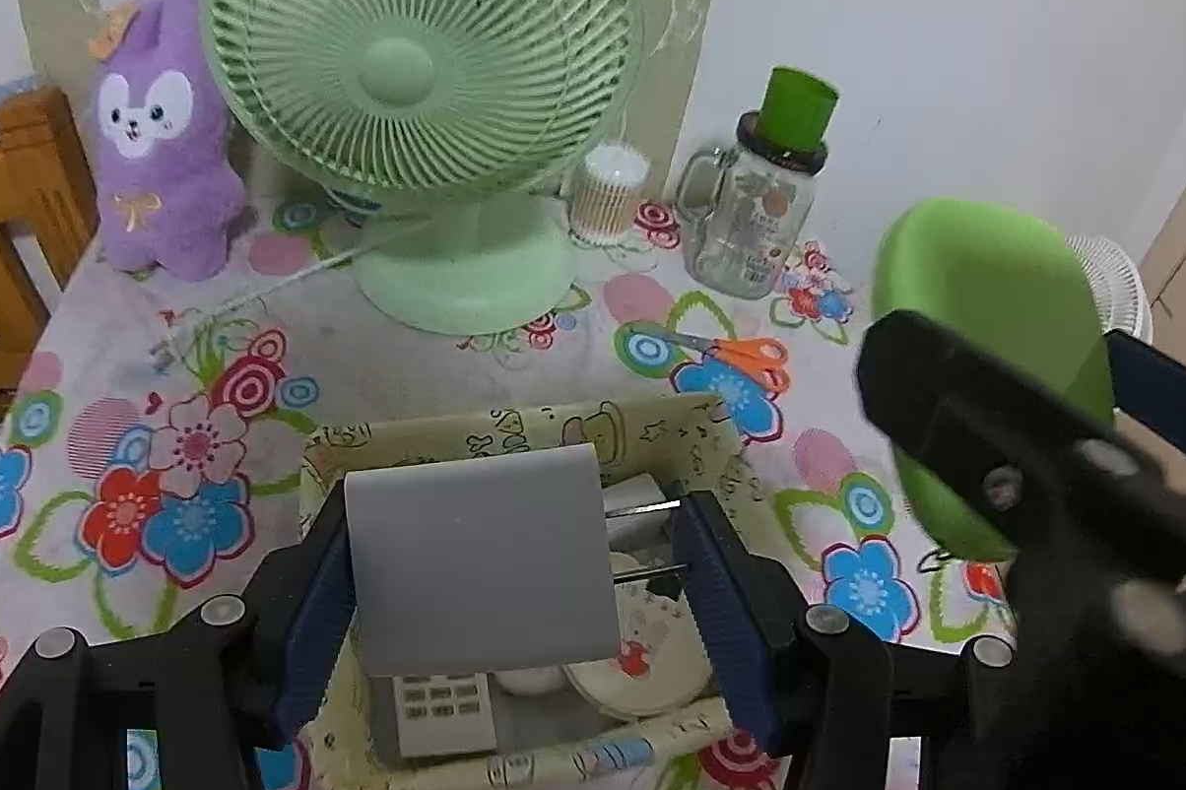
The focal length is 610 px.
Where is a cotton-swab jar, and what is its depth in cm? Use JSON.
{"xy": [608, 192], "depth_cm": 46.9}
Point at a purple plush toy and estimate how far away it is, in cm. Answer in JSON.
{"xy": [164, 153], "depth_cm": 36.9}
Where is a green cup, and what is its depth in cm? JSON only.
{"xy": [798, 111], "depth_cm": 36.8}
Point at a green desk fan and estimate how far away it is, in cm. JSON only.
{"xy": [426, 74], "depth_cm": 24.1}
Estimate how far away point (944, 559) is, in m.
0.327
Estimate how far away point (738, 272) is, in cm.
45.9
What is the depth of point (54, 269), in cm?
47.9
